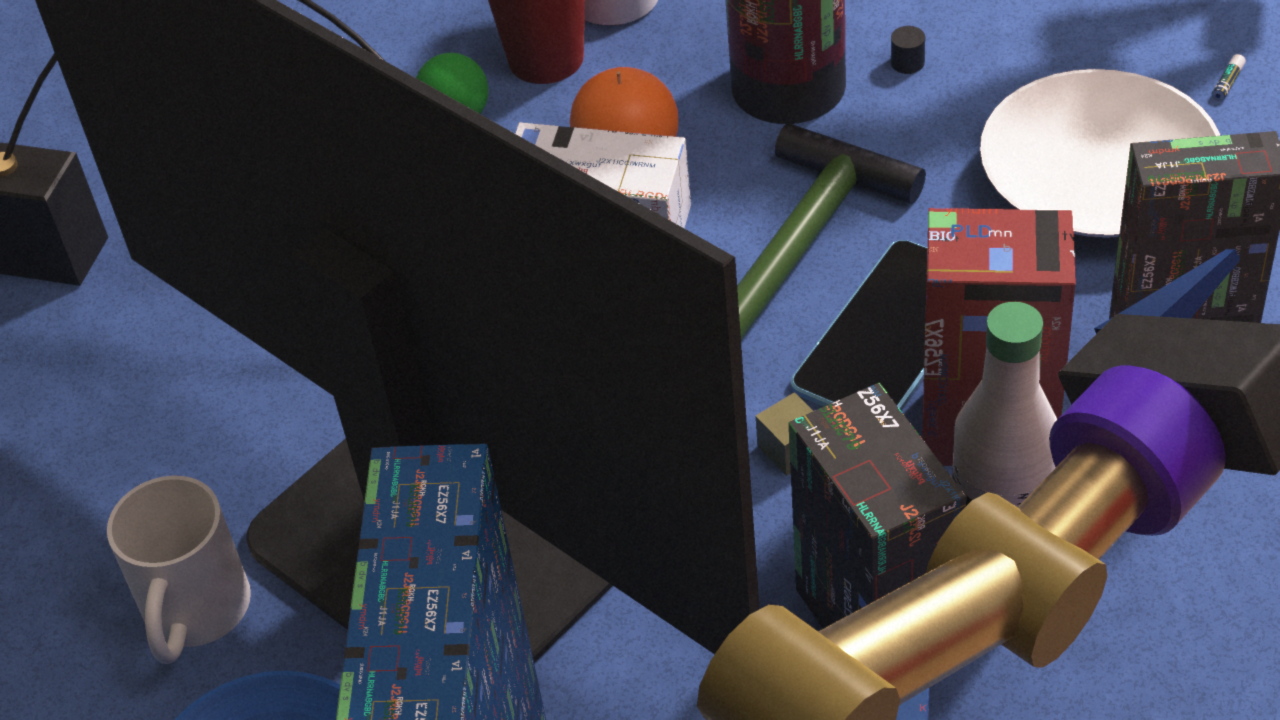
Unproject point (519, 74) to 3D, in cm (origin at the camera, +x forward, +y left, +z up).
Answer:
(168.4, 9.4, 22.3)

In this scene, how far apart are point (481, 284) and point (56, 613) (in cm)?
44.9

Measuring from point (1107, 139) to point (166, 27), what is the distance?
728mm

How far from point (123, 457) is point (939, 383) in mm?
554

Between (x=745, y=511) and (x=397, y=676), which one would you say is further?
(x=745, y=511)

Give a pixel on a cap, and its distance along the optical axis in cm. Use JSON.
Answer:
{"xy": [907, 49], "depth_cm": 163.7}

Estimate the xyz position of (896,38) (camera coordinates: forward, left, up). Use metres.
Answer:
(1.645, -0.196, 0.245)

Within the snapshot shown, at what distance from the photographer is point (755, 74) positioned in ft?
5.259

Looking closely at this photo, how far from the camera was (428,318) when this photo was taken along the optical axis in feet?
3.876

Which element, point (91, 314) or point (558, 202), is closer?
point (558, 202)

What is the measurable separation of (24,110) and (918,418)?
2.174 ft

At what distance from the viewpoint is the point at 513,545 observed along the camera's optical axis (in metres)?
1.378

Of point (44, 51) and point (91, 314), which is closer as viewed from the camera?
point (91, 314)

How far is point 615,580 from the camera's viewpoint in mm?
1231

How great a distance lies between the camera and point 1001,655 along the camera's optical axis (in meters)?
1.306

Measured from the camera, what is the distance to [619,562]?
1212mm

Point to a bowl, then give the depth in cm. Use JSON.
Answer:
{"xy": [1082, 141], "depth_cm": 158.6}

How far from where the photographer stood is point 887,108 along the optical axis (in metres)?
1.633

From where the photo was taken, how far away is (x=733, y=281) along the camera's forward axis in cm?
95.2
